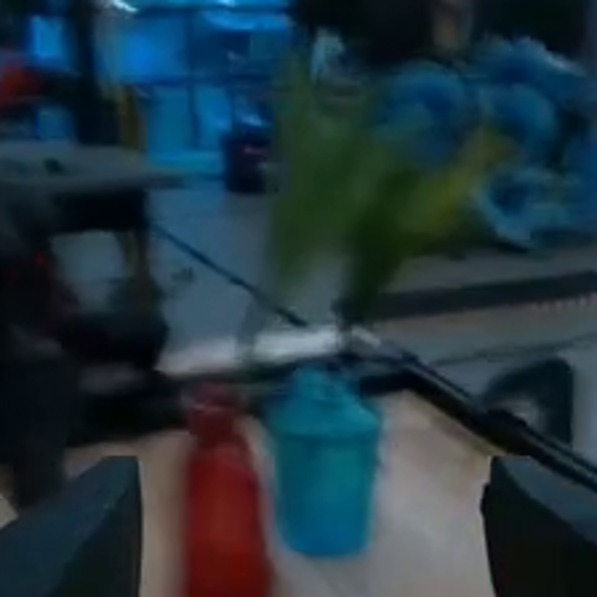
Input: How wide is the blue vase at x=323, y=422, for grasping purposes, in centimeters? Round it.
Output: 6 cm.
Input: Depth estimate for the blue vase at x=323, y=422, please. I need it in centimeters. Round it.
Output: 47 cm.
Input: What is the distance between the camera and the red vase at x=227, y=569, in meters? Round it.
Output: 0.44 m.
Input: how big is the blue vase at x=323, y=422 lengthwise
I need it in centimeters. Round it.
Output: 10 cm.
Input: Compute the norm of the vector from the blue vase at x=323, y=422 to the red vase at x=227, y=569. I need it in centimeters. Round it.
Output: 9 cm.
